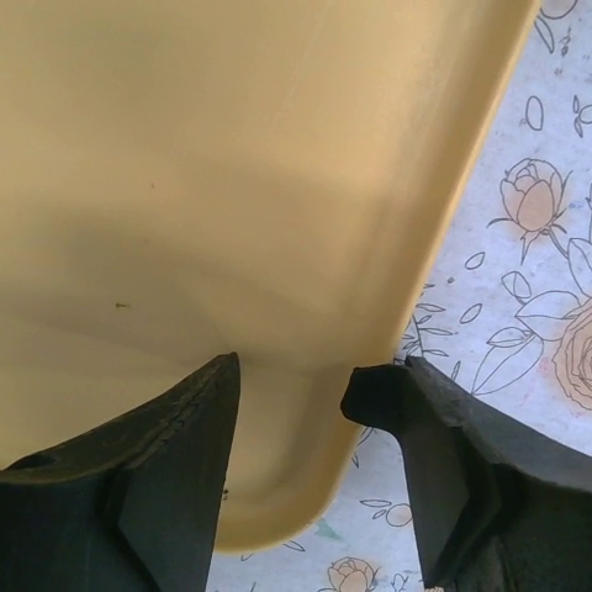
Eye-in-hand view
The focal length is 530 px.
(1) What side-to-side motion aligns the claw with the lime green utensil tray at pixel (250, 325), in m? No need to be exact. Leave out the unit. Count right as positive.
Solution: lime green utensil tray not visible
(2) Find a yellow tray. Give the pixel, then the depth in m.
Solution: (104, 185), 0.13 metres
